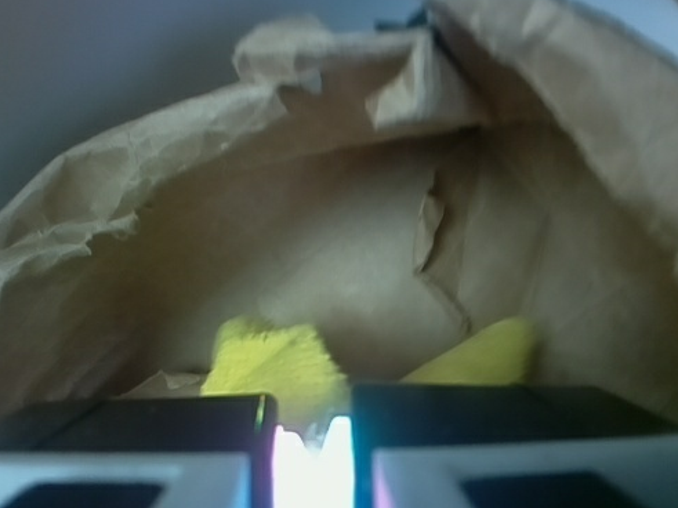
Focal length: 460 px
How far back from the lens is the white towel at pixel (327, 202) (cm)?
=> Not found
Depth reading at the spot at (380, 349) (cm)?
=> 18.0 centimetres
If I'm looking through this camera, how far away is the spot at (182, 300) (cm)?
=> 19.0 centimetres
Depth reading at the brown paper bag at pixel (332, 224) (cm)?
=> 18.5 centimetres
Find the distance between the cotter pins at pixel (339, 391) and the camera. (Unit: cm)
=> Not in frame
